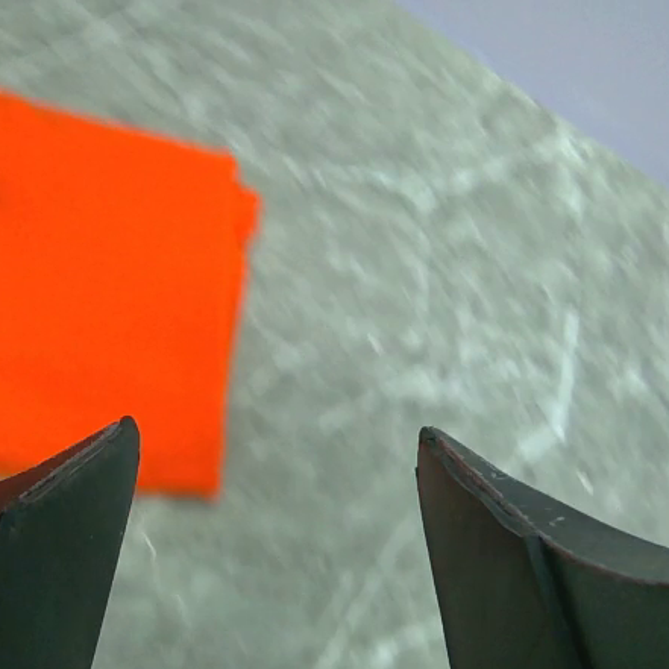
How far away from the fingertips is the cloth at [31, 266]?
Options: 5.4 in | 8.2 in
8.2 in
